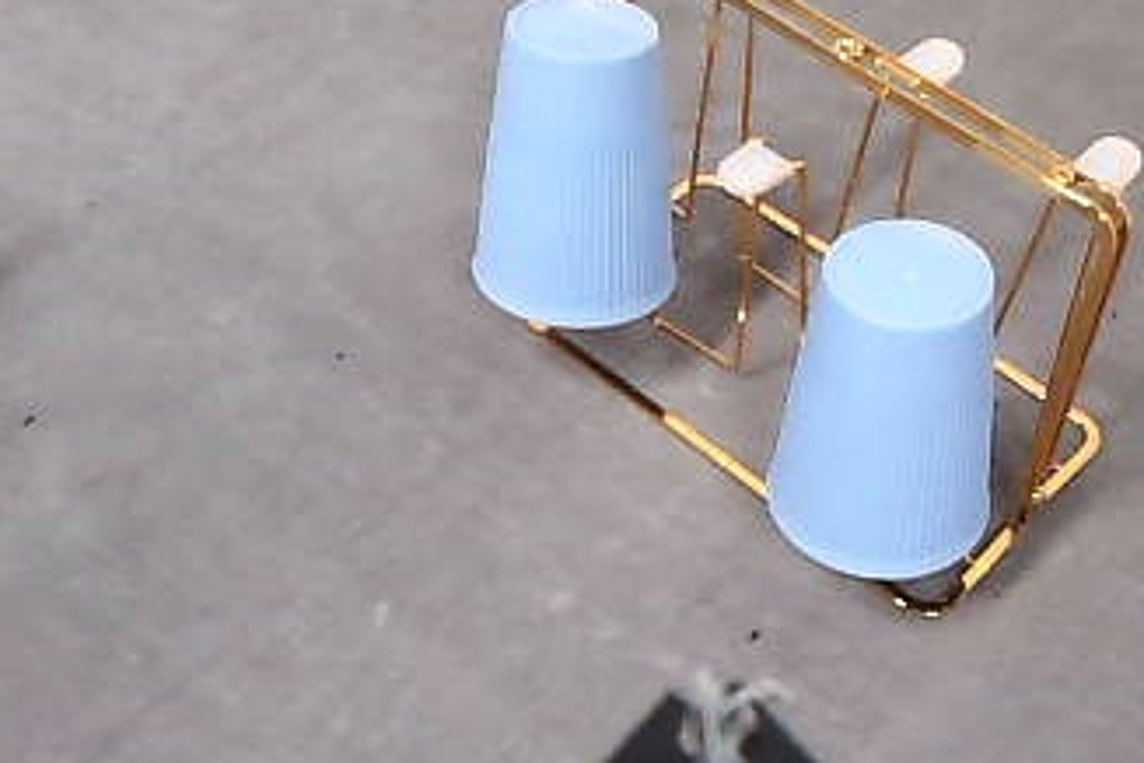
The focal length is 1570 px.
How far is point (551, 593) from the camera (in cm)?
59.2
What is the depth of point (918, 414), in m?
0.506
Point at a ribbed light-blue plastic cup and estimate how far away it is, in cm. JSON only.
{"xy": [575, 204], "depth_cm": 54.5}
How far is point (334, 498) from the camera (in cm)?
61.0
